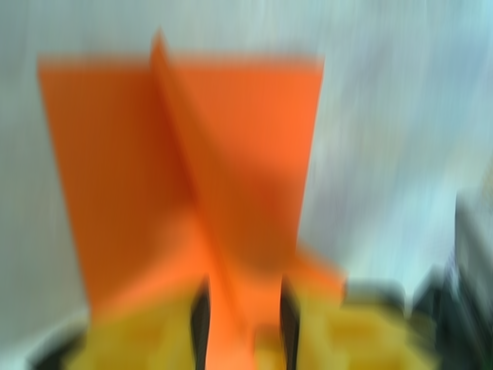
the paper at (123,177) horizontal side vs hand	Left
